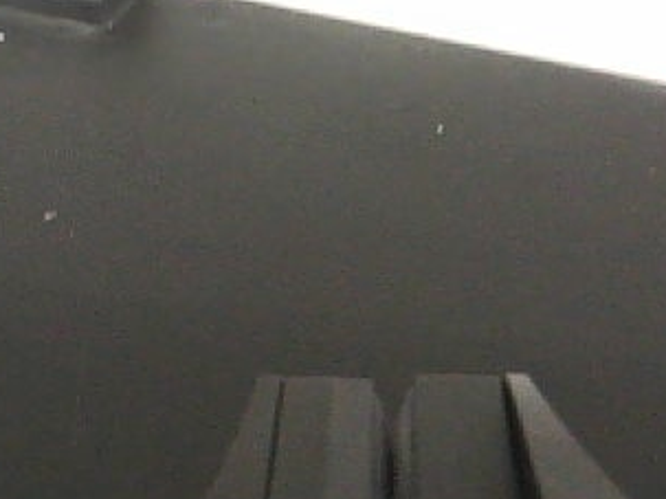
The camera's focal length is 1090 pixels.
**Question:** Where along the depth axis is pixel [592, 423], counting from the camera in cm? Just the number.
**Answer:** 59.6

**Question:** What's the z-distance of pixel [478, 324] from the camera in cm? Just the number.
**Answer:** 64.5

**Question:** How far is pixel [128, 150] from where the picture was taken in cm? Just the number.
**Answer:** 74.4

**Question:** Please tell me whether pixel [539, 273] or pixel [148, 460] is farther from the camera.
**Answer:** pixel [539, 273]

